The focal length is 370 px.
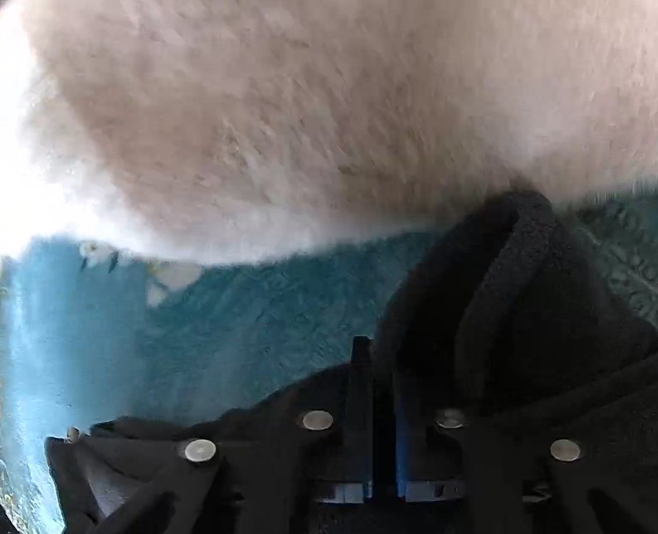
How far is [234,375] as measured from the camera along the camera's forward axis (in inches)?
7.42

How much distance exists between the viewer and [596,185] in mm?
97

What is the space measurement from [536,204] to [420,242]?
6.6 centimetres

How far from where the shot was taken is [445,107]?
0.272 ft

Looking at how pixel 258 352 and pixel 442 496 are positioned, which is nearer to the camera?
pixel 442 496

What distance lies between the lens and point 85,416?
256mm

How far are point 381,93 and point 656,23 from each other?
8.6cm

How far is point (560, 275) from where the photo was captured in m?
0.10

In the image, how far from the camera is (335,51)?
0.229 feet

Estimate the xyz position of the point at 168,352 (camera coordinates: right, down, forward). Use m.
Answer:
(-0.102, 0.054, 0.215)

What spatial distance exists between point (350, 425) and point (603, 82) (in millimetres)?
111

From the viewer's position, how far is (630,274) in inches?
4.52

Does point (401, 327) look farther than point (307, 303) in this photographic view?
No

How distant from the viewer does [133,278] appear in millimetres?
241

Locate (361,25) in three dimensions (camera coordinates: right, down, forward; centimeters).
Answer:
(0.5, -5.1, 6.7)

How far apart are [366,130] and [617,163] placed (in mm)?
81

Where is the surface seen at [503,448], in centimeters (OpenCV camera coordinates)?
(3.3, 3.6, 6.1)

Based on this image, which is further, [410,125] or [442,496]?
[410,125]

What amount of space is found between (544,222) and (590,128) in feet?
0.10

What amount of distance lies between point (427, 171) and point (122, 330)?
24.2cm

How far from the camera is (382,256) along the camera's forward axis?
163 millimetres
